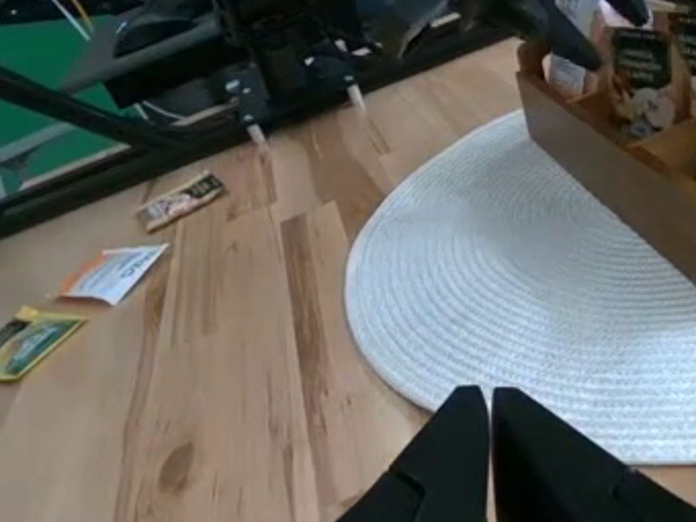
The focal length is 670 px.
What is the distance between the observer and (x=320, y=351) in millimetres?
355

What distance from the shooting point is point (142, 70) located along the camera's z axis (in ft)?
3.109

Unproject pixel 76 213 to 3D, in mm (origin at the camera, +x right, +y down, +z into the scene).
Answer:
(-262, -45, 696)

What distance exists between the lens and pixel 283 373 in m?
0.351

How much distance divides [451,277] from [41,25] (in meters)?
2.932

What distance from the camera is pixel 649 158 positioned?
0.298 metres

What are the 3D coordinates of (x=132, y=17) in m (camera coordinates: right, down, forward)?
(-0.311, -0.355, 1.047)

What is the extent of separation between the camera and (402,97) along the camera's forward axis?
25.45 inches

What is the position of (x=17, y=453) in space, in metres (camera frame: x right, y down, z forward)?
(-0.179, 0.106, 0.383)

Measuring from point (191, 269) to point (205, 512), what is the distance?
9.29 inches

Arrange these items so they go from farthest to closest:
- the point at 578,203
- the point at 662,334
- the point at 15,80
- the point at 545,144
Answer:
the point at 15,80
the point at 545,144
the point at 578,203
the point at 662,334

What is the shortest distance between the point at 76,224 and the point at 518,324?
497 millimetres

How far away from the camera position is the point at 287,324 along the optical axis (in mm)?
389

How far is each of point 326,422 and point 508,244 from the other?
14.3cm

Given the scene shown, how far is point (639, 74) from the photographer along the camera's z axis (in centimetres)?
34.1

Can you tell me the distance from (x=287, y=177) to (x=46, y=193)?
0.300 m

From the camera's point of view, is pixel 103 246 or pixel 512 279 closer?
pixel 512 279

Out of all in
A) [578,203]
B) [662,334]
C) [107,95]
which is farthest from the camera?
[107,95]

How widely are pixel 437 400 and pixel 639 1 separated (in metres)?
0.231

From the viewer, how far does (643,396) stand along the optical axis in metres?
0.247

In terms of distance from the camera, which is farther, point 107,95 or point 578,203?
point 107,95

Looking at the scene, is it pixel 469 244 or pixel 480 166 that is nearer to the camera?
pixel 469 244

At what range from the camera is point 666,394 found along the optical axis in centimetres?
24.3
